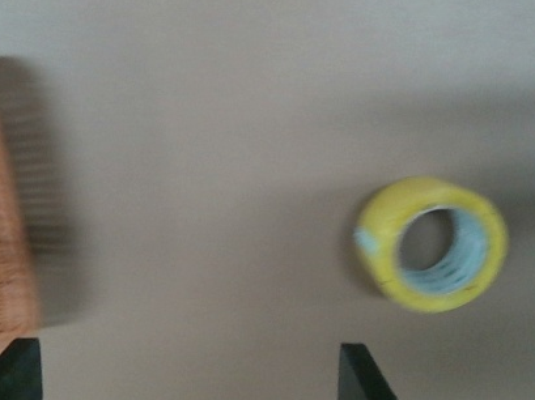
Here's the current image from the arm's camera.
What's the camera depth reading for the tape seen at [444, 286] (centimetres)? Looks like 43.6 centimeters.
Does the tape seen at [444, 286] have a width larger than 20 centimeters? No.
